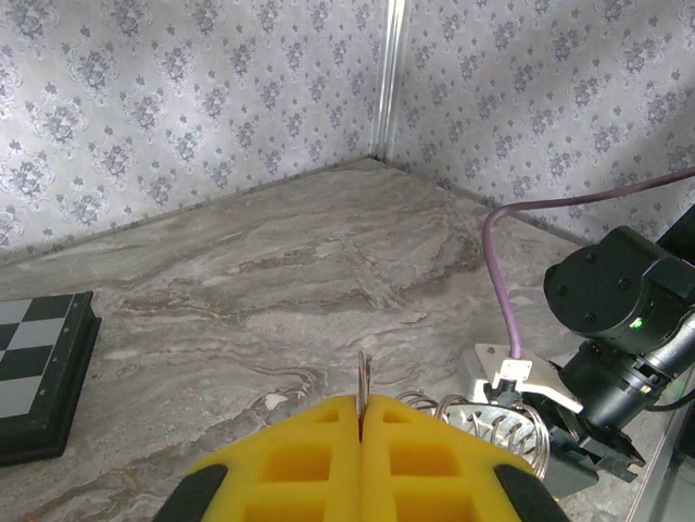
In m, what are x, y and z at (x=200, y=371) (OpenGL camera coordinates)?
(-0.161, -0.115, -0.447)

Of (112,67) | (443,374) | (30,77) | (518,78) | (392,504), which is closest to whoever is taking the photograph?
(392,504)

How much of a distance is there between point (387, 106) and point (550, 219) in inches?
17.63

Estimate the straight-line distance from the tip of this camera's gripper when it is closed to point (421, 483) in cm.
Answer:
3.4

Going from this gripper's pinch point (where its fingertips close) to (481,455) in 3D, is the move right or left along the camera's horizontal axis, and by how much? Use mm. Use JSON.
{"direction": "right", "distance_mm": 19}

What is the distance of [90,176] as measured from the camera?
631 mm

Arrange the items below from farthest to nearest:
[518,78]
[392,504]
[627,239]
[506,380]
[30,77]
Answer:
[518,78] > [30,77] > [506,380] > [627,239] > [392,504]

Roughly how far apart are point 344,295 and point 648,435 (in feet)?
1.198

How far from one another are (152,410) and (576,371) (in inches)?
14.58

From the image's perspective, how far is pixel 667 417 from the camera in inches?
17.39

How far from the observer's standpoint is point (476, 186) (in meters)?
0.934

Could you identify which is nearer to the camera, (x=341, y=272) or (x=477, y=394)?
(x=477, y=394)

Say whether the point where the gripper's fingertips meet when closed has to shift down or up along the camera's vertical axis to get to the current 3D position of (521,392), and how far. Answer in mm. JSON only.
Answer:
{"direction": "down", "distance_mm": 57}

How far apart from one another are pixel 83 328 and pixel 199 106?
1.374ft

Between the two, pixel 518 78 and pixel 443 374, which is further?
pixel 518 78

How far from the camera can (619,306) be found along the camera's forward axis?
241mm

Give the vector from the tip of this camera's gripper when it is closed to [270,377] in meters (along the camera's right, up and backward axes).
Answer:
(-0.087, -0.087, -0.354)

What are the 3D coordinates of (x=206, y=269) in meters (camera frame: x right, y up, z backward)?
(-0.205, -0.010, -0.598)

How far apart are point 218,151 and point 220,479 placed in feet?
2.532

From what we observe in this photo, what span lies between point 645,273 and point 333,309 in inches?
14.42

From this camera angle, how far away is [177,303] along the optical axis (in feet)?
1.745

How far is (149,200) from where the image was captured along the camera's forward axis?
710 mm

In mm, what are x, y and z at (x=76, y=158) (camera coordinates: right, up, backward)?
(-397, 149, -606)

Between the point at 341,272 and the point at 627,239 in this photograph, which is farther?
the point at 341,272

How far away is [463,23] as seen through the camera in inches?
32.51

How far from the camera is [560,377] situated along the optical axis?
1.017 ft

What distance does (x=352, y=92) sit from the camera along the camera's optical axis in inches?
36.81
